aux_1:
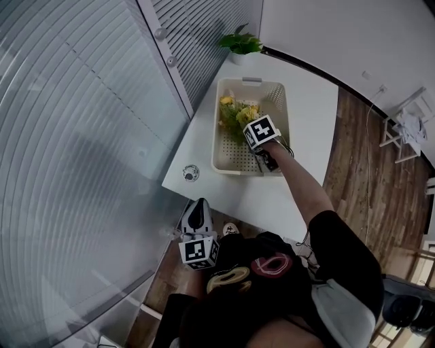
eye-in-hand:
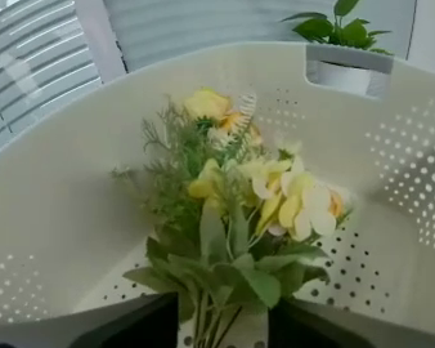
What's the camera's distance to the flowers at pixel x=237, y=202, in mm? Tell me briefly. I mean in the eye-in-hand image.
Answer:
That's 119 millimeters.
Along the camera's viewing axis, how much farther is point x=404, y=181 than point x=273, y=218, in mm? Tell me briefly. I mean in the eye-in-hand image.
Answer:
Looks like 26 millimeters.
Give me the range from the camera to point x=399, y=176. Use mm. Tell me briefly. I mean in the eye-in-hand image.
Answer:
That's 137 millimeters.
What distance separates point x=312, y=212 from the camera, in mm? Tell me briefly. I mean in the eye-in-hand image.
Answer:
Maybe 102 millimeters.
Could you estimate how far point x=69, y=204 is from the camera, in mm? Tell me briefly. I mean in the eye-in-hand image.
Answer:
122 millimeters, roughly.
